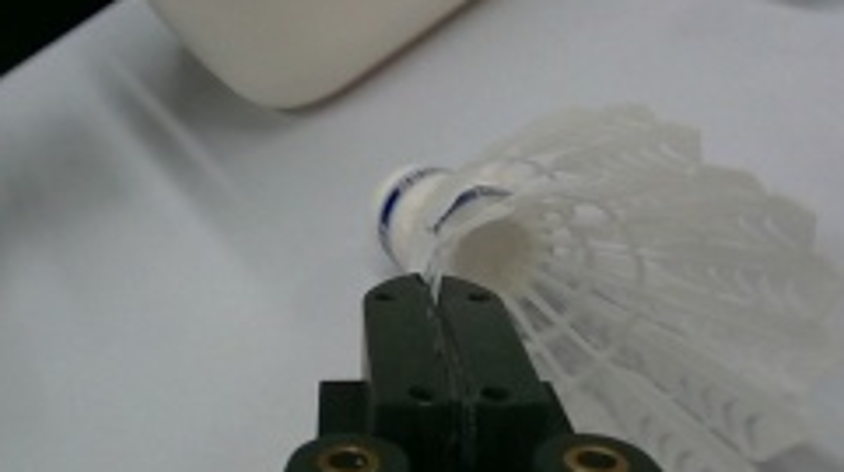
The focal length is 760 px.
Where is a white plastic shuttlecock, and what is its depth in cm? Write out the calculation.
Position in the image: (656, 274)
Edges: (475, 163), (796, 394)
Size in the image = √((796 − 475)² + (394 − 163)²) = 395 px
Actual size ≈ 6.6 cm
Distance = focal length × actual size / size in the image = 760 × 6.6 / 395 = 12.7 cm
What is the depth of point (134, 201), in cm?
28.5
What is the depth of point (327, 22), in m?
0.243
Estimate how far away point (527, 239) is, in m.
0.141
